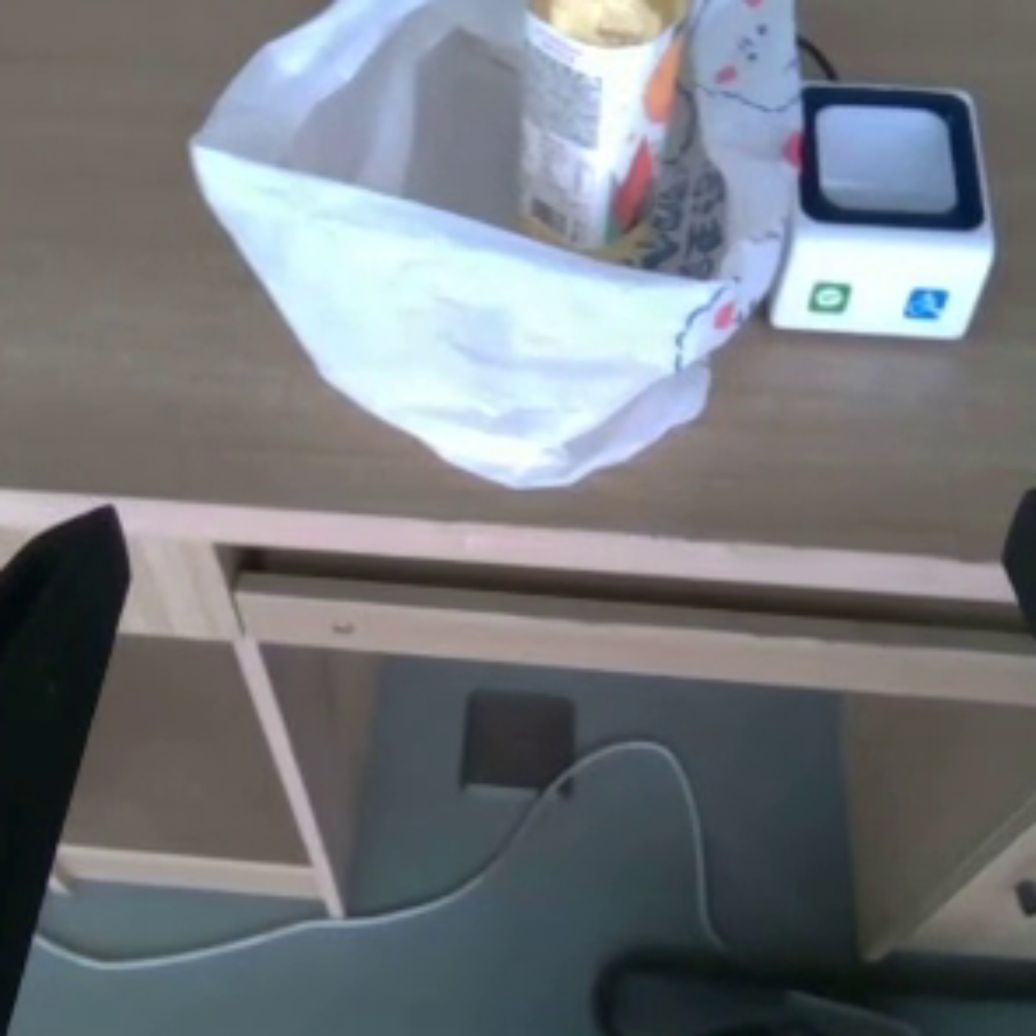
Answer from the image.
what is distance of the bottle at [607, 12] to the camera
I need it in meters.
0.482m.
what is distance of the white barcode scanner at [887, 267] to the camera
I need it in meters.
0.530m.
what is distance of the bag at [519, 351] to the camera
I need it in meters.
0.470m.
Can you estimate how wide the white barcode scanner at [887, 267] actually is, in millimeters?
86mm.
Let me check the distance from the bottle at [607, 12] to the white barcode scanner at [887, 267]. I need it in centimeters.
17.1cm.
